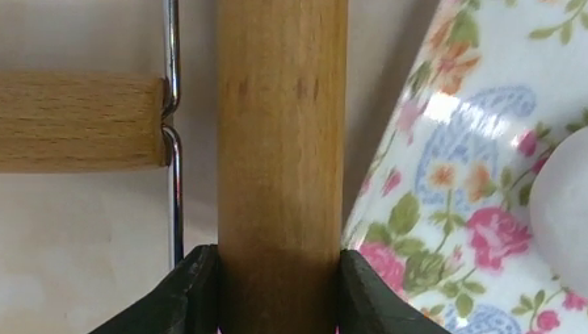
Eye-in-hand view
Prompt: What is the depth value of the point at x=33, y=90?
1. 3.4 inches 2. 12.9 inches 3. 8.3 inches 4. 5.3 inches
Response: 4

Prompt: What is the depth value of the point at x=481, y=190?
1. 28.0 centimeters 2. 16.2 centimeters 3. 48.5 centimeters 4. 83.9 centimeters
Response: 2

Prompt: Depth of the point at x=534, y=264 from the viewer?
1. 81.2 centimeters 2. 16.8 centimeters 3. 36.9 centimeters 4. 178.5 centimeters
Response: 2

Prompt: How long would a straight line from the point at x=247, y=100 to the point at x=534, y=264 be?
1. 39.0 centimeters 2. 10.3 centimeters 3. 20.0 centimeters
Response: 2

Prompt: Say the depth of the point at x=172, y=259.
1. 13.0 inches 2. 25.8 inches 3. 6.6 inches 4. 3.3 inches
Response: 3

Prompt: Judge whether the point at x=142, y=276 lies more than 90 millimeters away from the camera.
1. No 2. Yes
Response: 2

